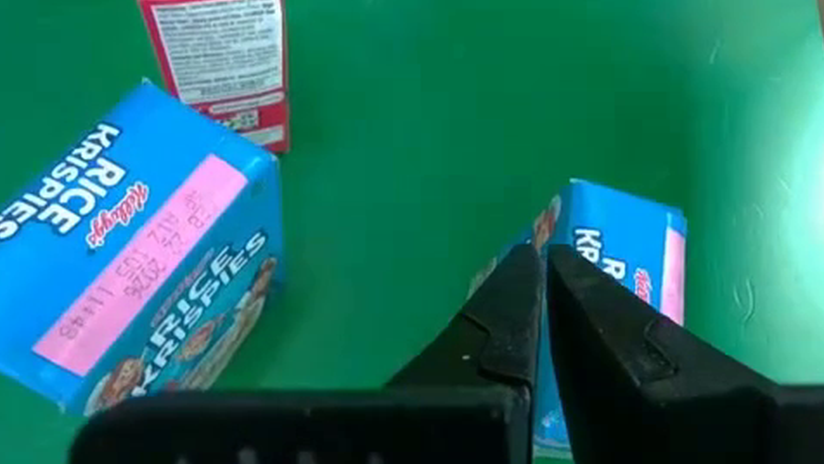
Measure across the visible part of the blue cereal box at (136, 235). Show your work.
True span ~ 6.9 cm
Opposite edges: (38, 393), (208, 121)
Span in pixels = sqrt((208 - 38)**2 + (393 - 121)**2) = 321 px
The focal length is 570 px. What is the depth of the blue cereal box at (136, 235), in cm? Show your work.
Depth = focal length * true span / span in pixels = 570 * 6.9 / 321 = 12.3 cm
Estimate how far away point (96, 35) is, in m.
0.27
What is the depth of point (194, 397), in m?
0.04
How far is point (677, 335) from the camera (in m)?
0.07
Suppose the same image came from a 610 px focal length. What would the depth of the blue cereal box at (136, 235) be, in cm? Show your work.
Depth = focal length * true span / span in pixels = 610 * 6.9 / 321 = 13.1 cm
